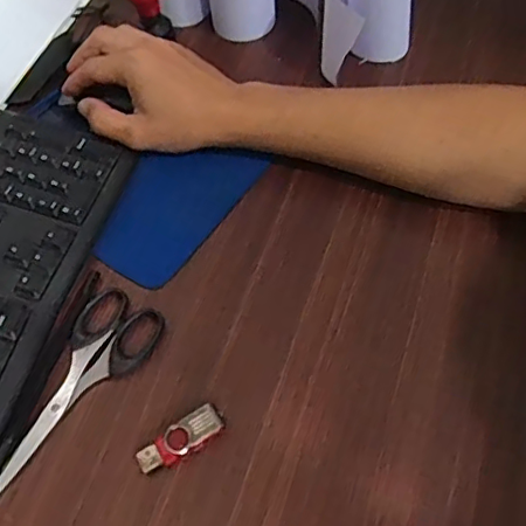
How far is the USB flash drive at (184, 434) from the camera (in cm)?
38.7
